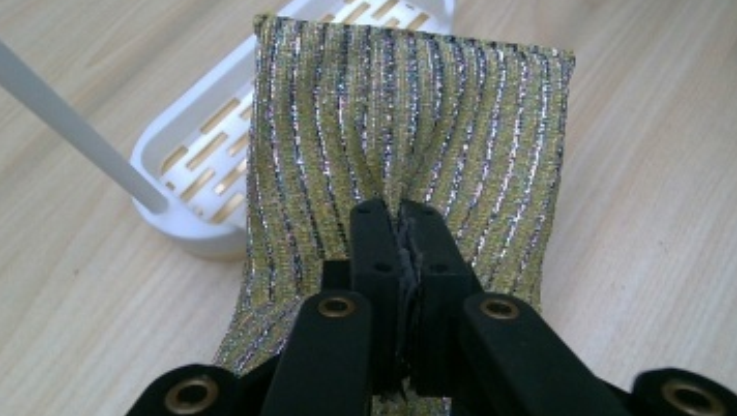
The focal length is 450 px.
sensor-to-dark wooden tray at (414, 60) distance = Dark wooden tray not found.
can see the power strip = No.
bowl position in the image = Not visible.
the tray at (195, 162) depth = 19 cm.
